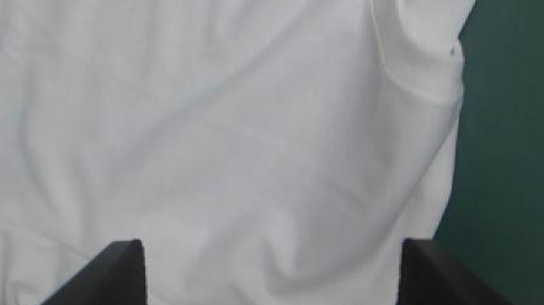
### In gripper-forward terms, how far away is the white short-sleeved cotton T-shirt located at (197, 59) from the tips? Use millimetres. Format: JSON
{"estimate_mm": 213}

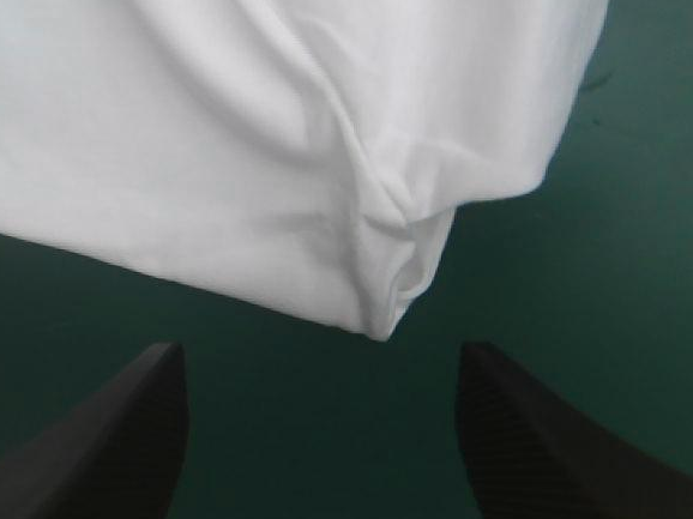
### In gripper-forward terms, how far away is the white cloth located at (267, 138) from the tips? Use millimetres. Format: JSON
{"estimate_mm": 63}

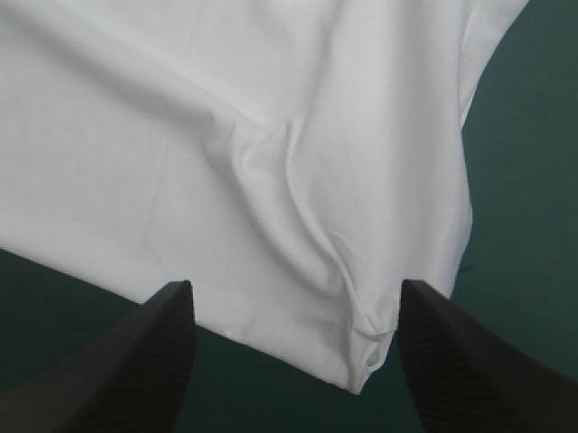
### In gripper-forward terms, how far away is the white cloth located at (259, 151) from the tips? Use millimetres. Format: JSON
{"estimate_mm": 142}

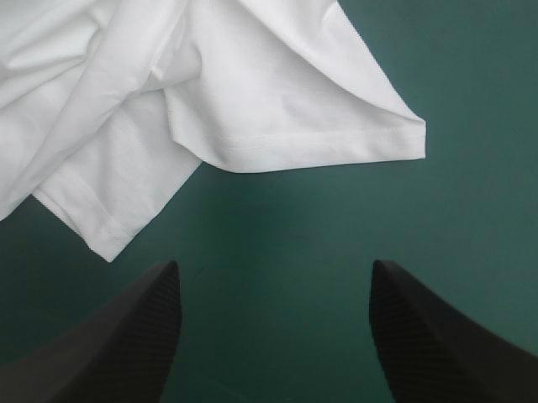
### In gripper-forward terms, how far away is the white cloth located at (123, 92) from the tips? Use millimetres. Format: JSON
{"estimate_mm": 127}

